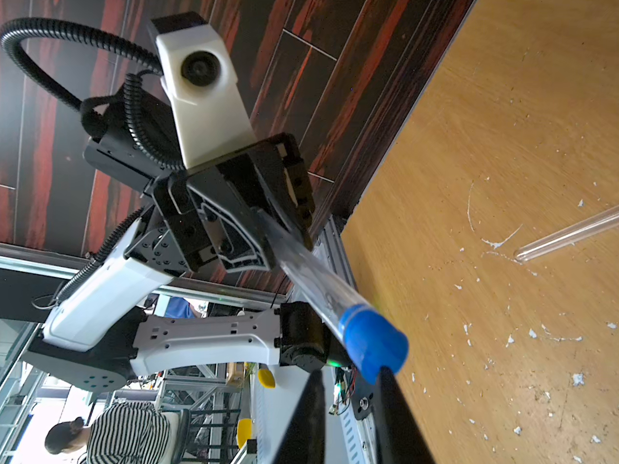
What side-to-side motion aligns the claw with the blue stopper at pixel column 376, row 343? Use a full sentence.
Compared with the fingertips, the blue stopper at pixel column 376, row 343 sits off to the side by 1.1 cm right.

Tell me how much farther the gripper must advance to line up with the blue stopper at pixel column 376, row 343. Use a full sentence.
Along the tool axis, the blue stopper at pixel column 376, row 343 sits beyond the tool tip by 1.7 cm.

